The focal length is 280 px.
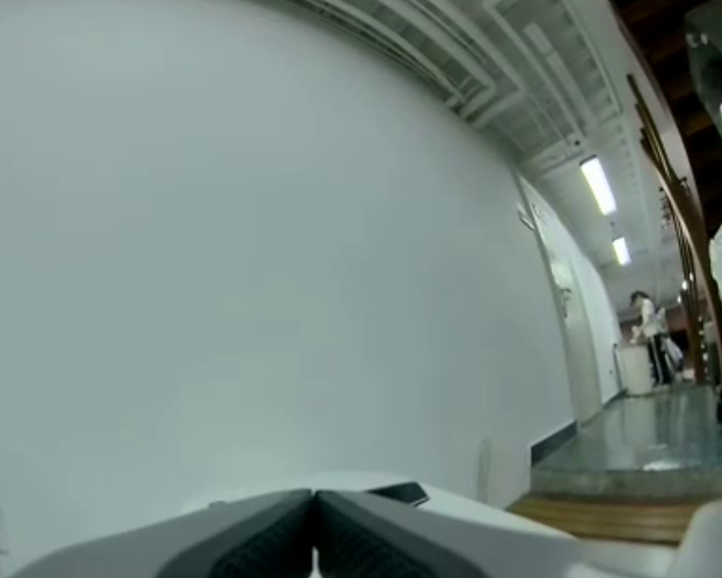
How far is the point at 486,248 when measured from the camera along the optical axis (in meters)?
1.361

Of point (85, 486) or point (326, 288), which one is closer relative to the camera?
point (85, 486)

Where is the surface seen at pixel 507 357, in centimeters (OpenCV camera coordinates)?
(62.2, 26.7, 114.5)

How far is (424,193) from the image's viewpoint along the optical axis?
115.2 cm

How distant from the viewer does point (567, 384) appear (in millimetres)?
1677

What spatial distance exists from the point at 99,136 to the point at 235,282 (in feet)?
1.537

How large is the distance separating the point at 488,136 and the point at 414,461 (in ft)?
8.647

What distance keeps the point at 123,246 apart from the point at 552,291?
2368 mm

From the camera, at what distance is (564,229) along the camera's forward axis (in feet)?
10.471

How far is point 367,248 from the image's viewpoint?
809 mm

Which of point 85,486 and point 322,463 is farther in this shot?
point 322,463

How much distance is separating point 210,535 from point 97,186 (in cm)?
66.1

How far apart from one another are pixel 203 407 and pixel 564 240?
3.624 metres

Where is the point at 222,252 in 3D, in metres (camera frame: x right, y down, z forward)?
(-0.272, -0.082, 0.532)

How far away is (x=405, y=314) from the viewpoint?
0.809m

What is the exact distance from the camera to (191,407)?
1.269 feet

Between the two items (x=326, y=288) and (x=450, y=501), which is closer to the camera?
(x=450, y=501)

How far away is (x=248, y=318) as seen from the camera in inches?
20.24

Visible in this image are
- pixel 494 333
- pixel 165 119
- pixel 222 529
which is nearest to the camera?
pixel 222 529

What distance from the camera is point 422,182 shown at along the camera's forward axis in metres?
1.185

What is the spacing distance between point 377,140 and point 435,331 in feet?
2.467

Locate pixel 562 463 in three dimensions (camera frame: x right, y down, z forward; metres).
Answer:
(0.996, 0.761, 1.087)

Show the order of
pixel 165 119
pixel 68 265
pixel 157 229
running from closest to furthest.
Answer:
pixel 68 265 < pixel 157 229 < pixel 165 119
